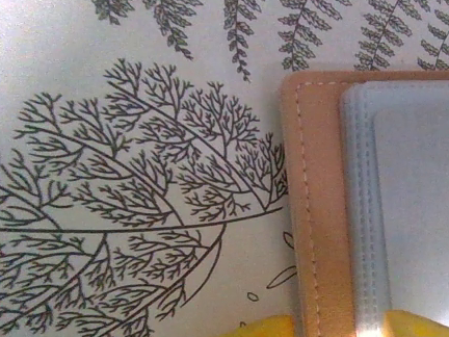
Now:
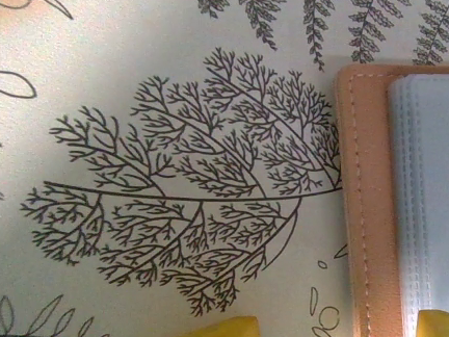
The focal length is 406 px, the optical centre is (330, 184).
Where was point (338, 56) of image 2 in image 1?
[266, 64]
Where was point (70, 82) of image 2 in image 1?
out of view
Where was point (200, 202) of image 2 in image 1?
[103, 234]
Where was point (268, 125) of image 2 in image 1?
[184, 144]
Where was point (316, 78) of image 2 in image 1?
[241, 90]
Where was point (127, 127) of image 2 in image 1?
[10, 152]
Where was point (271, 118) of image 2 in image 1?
[188, 135]
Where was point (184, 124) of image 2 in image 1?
[82, 146]
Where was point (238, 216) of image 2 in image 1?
[150, 248]
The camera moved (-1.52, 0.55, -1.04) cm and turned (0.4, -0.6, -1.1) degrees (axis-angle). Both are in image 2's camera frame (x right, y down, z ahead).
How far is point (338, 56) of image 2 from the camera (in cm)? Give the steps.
Same point in image 1: (266, 64)
Lens distortion: small
Without the rotation = (266, 64) rotated by (-0.4, 0.6, 1.1) degrees = (273, 66)
Parallax in x = 273 - 338 = -65 px
Pixels from centre = 273 - 330 = -57 px
Depth = (focal length × move right - pixels from centre × move ahead) / parallax = (406 × (-1.52) - (-57) × (-1.04)) / (-65) = (-617.12 - 59.28) / (-65) = -676.4 / (-65) = 10.4 cm
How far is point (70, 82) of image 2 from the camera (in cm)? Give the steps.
Same point in image 1: out of view, so can't triangulate
Depth ≈ 8.1 cm
